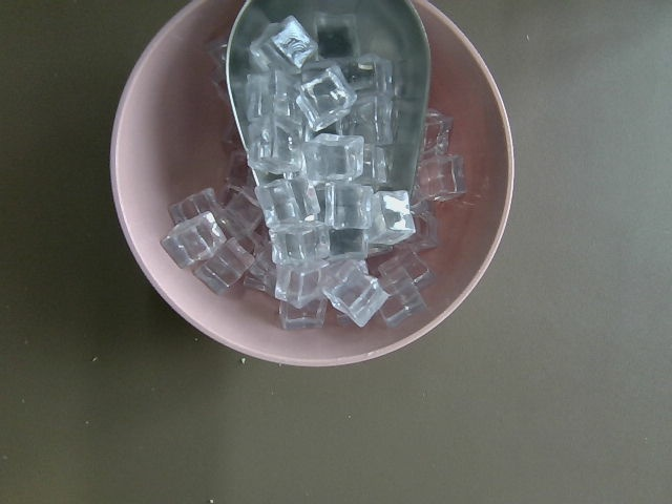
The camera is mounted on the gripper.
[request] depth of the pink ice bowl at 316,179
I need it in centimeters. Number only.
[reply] 24.7
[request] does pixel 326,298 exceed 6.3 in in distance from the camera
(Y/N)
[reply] Y.
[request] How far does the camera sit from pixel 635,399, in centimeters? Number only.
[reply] 36.1
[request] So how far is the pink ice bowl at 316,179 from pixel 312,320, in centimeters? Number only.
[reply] 8.8
